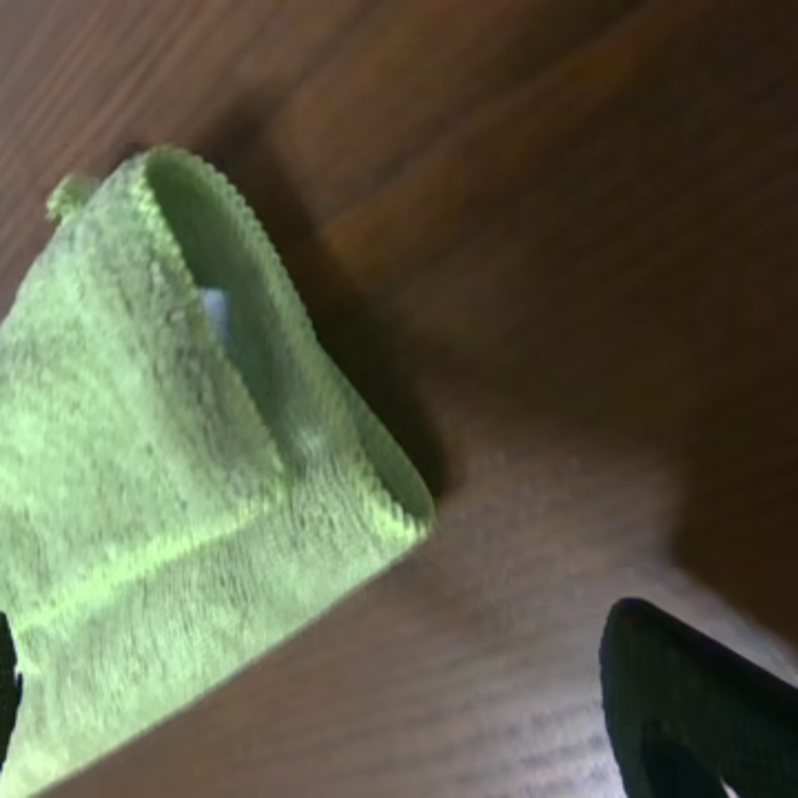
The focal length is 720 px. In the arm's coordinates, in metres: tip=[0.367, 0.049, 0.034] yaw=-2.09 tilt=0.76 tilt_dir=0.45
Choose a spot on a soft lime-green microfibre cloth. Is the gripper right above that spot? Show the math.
Soft lime-green microfibre cloth: pixel (151, 488)
Where the gripper would land: (448, 583)
Error right in the picture ≈ -0.057 m
Error up in the picture ≈ 0.015 m
Picture right, in the arm's axes = (cos(yaw), sin(yaw)) = (cos(-2.09), sin(-2.09)) = (-0.496, -0.868)
Picture up, in the arm's axes = (-sin(yaw), cos(yaw)) = (0.868, -0.496)
Move = error right * picture right + error up * picture up = -0.057 * (-0.496, -0.868) + 0.015 * (0.868, -0.496) = (0.041, 0.042) m
New position = tip + move = (0.367, 0.049) + (0.041, 0.042) = (0.408, 0.091) m
Distance to move = sqrt(0.041^2 + 0.042^2) = 0.059 m
Lined up (within 0.02 m)? 0.059 >= 0.02, so no
